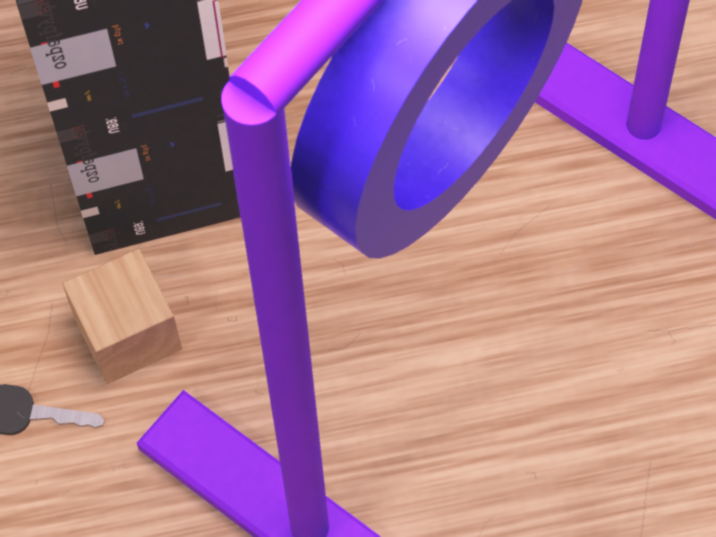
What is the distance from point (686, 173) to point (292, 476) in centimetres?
24.8

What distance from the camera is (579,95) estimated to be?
908 mm

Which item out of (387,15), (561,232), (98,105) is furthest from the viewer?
(561,232)

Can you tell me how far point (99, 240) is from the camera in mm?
881

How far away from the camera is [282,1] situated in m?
0.948

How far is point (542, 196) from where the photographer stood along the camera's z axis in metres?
0.900

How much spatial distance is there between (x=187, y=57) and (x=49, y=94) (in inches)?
2.11

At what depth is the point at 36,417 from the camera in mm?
857

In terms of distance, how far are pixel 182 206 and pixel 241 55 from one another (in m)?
0.096

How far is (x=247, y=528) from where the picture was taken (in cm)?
82.8

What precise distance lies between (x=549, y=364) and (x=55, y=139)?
0.245 m

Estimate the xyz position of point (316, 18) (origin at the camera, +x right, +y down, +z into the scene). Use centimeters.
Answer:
(-1.1, -6.4, 52.0)

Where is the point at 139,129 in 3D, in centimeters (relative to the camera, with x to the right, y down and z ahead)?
(-8.7, -5.5, 80.9)

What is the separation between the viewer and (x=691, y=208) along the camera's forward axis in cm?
89.6

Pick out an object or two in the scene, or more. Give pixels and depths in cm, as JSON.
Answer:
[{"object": "cube", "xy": [123, 316], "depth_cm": 84.0}]

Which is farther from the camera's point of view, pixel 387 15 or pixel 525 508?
pixel 525 508

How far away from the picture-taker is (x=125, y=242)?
2.918ft

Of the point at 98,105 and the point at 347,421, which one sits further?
the point at 347,421
